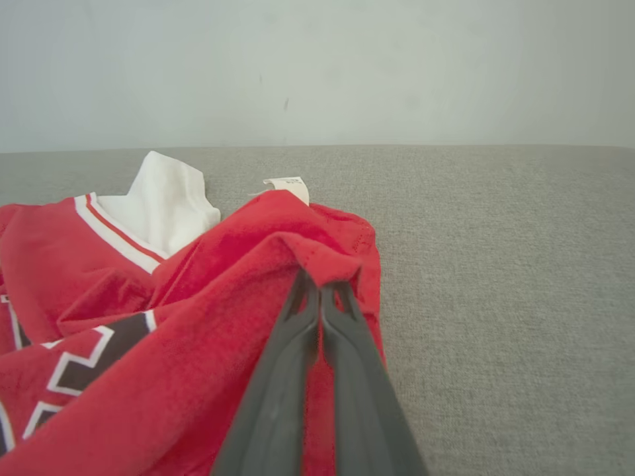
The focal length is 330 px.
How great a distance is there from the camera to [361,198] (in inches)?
10.47

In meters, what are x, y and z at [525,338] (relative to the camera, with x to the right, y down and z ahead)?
(0.108, 0.052, 0.156)

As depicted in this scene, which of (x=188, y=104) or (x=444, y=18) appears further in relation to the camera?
(x=188, y=104)

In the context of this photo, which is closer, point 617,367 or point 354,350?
point 354,350

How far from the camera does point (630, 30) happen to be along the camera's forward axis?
36.0 cm

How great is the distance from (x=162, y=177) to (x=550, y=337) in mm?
288

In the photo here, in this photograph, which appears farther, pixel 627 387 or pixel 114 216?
pixel 114 216

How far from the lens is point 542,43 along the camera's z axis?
0.391 metres

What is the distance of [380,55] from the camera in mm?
439

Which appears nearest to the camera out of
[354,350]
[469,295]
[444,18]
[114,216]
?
[354,350]

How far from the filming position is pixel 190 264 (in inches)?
6.29

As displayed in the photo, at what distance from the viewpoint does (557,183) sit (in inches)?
10.36

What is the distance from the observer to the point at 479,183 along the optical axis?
10.64 inches

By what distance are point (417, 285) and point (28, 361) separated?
188 mm

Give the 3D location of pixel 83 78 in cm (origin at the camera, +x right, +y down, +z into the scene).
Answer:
(-37.2, -25.4, 53.4)

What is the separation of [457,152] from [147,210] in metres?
0.296

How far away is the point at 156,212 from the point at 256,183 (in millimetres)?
92

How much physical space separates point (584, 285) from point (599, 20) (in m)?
0.385

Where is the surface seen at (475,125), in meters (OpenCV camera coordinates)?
(0.231, -0.163, 0.465)

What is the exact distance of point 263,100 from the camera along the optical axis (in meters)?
0.505

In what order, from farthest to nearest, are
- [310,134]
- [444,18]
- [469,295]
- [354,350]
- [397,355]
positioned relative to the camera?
1. [310,134]
2. [444,18]
3. [469,295]
4. [397,355]
5. [354,350]

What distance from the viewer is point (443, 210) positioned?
24.2cm

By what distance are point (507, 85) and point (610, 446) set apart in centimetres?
44.5
